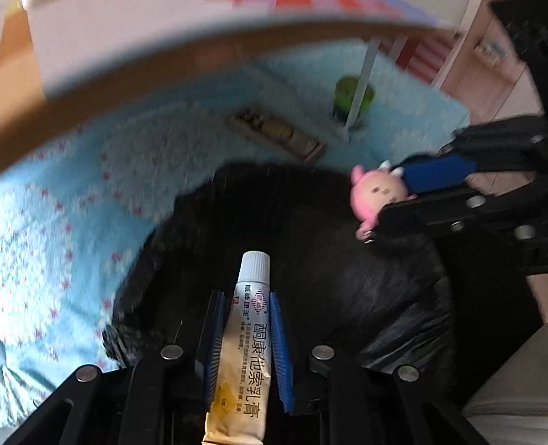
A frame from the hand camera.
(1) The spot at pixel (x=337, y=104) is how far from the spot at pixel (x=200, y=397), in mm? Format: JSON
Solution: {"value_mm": 504}
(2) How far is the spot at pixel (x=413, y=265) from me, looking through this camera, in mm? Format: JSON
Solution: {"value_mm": 214}
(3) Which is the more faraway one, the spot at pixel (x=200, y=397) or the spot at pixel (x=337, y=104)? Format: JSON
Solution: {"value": "spot at pixel (x=337, y=104)"}
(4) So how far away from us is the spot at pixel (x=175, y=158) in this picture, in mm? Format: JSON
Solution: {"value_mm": 371}
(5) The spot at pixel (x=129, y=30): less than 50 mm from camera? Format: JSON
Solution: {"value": false}
